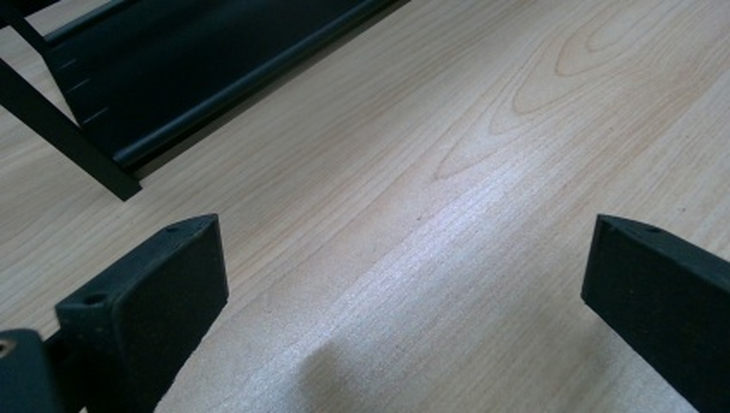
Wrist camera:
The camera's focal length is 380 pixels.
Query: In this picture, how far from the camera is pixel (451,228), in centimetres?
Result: It's roughly 16.8 cm from the lens.
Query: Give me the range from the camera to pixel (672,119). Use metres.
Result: Pixel (672,119) sits about 0.178 m away.
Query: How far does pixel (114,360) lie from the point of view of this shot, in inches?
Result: 2.5 in from the camera.
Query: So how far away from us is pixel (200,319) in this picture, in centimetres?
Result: Close to 8.7 cm.
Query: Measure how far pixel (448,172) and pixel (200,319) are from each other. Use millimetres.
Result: I'd say 136 mm.
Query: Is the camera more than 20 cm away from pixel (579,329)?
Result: Nope
